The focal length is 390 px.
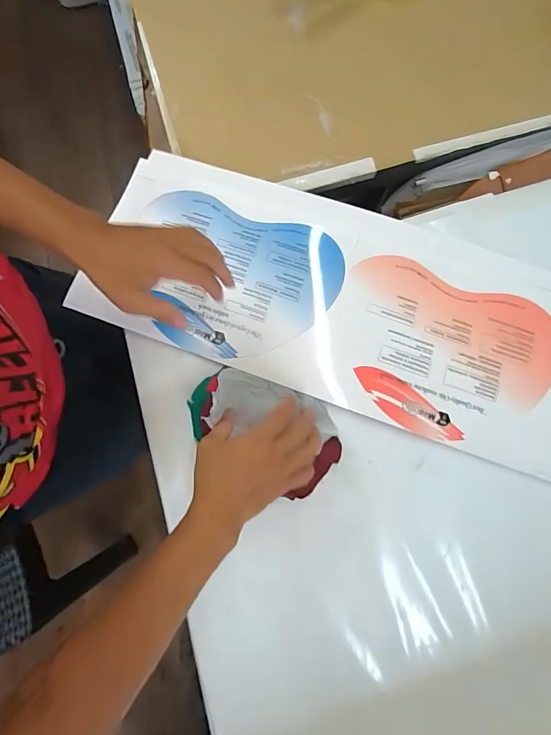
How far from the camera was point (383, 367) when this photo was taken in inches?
20.29

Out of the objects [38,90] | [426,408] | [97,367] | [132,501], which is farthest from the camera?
[38,90]

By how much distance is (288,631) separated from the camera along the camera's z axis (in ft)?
1.781

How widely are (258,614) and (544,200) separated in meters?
0.678

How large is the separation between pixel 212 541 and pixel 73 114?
194.4 cm

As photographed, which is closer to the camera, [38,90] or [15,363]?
[15,363]

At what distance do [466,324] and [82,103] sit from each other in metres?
1.871

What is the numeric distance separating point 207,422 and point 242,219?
283 mm

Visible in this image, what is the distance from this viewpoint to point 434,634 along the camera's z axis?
0.520 metres

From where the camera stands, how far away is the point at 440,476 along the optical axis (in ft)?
1.693

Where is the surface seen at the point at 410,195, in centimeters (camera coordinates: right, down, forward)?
(24.4, -31.5, 63.4)

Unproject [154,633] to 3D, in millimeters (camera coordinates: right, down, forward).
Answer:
(-90, 195, 349)

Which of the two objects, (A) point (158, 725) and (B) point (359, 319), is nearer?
(B) point (359, 319)

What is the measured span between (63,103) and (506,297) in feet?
6.428

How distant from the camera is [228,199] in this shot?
539 millimetres

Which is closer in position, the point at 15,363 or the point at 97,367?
the point at 15,363

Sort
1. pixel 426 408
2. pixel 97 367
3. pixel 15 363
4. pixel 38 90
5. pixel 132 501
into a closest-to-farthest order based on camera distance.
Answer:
pixel 15 363, pixel 426 408, pixel 97 367, pixel 132 501, pixel 38 90

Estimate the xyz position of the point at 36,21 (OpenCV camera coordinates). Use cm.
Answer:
(-92.9, -136.4, 134.9)

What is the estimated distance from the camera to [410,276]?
519 millimetres

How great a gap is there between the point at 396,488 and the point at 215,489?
0.797 feet

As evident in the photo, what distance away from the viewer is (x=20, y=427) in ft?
1.119

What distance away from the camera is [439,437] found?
0.511 m

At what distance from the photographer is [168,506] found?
533 millimetres
